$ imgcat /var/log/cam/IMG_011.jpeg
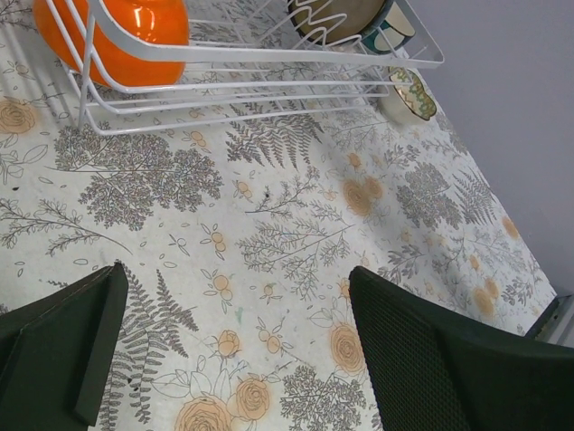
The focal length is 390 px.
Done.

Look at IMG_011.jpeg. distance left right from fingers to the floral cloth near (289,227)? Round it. Roughly 5 centimeters right.
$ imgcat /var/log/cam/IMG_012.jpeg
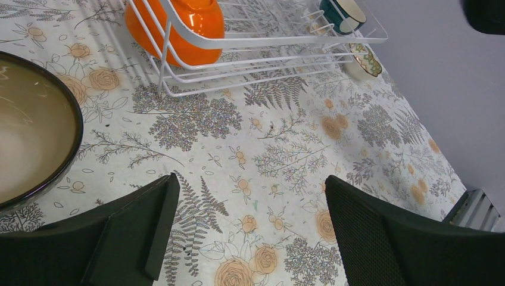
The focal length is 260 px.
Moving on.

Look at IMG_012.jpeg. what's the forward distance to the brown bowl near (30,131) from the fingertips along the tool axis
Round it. Something like 5 centimeters.
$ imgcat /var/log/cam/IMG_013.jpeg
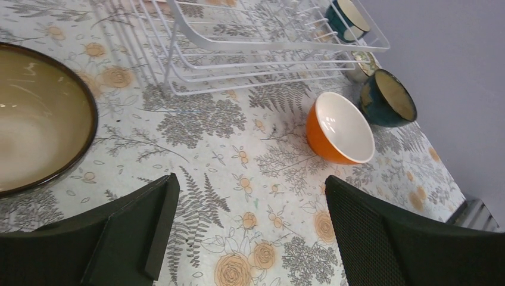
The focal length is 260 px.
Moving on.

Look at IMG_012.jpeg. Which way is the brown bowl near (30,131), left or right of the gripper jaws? Looks like left.
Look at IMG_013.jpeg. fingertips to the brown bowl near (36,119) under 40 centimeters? yes
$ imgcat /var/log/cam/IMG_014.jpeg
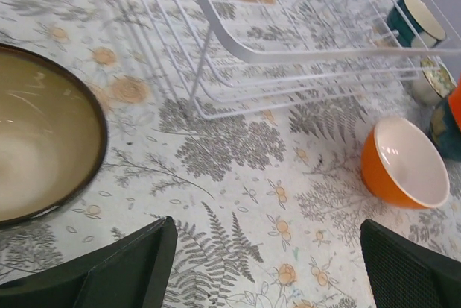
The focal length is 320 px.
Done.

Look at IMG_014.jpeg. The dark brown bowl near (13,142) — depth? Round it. I'd say 21 centimeters.
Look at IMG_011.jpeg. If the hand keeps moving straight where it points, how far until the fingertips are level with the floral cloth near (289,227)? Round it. I'd say 14 centimeters.
